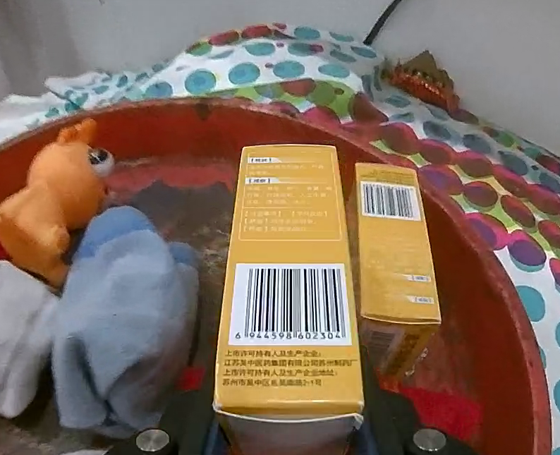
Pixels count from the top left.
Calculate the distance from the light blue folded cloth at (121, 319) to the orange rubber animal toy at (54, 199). 3.4 inches
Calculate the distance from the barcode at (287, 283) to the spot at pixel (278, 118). 6.7 inches
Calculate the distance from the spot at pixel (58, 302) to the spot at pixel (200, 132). 5.5 inches
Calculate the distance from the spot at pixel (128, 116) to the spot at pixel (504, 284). 9.1 inches
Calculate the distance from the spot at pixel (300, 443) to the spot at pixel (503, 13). 13.8 inches
